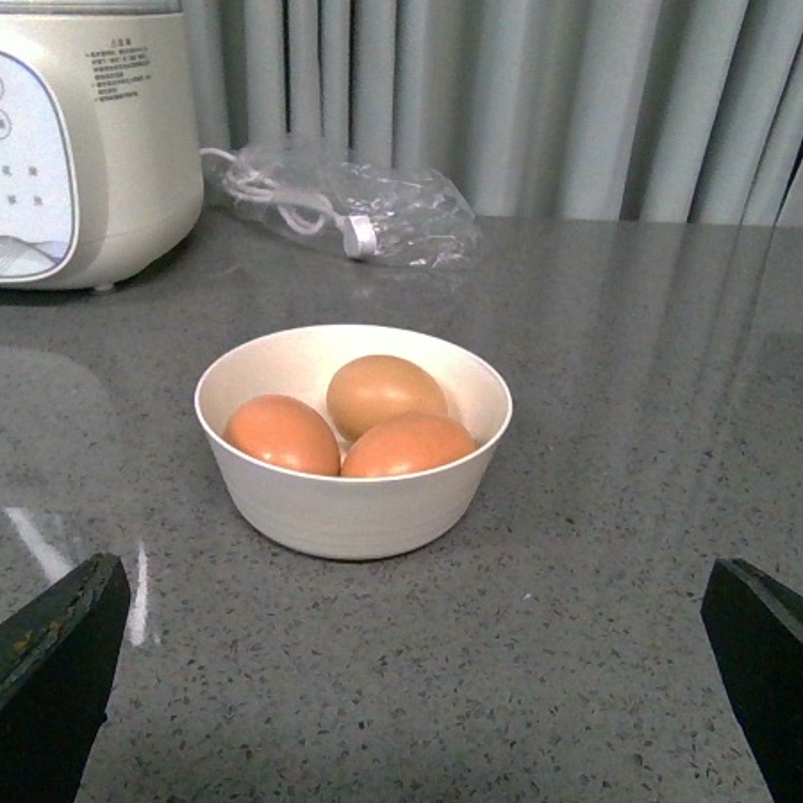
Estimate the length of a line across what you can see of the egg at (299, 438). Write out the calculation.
Actual size ≈ 4.3 cm
Edges: (235, 412), (339, 454)
Size in pixels = √((339 − 235)² + (454 − 412)²) = 112 px
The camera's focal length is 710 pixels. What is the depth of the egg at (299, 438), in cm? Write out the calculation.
Distance = focal length × actual size / size in pixels = 710 × 4.3 / 112 = 27.3 cm
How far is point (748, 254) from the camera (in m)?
0.59
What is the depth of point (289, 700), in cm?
20.6
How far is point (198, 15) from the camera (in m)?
0.59
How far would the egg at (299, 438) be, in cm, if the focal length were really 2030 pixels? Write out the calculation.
Distance = focal length × actual size / size in pixels = 2030 × 4.3 / 112 = 77.9 cm
